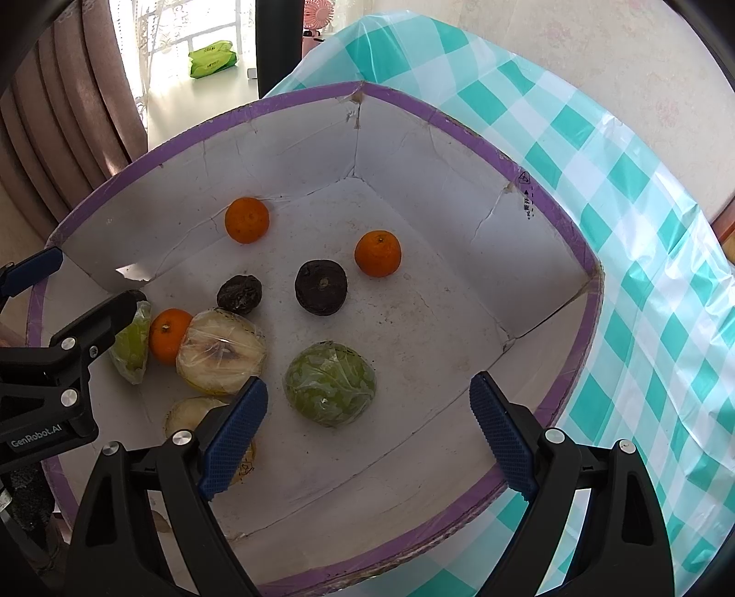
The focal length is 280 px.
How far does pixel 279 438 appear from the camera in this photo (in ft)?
0.580

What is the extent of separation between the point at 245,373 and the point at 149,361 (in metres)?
0.110

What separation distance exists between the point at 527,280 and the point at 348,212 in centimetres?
17.7

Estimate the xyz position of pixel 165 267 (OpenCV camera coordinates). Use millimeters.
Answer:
(-199, -36, 222)

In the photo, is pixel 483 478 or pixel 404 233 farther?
pixel 404 233

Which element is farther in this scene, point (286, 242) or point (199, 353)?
point (286, 242)

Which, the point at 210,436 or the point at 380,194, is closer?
the point at 210,436

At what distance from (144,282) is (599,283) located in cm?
36.2

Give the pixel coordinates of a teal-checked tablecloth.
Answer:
(643, 230)

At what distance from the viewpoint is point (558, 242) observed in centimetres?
15.0

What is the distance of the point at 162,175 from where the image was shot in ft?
0.521

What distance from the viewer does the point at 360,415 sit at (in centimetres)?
18.6

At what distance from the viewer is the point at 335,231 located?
0.849ft

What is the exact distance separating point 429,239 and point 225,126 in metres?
0.206

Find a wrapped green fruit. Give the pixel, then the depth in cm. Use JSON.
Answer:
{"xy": [330, 384], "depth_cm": 16.5}

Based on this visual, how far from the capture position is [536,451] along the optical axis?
0.062 m

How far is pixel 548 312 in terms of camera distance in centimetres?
17.4

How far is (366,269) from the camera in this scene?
226mm

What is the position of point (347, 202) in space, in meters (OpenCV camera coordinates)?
(-0.023, -0.105, 0.276)
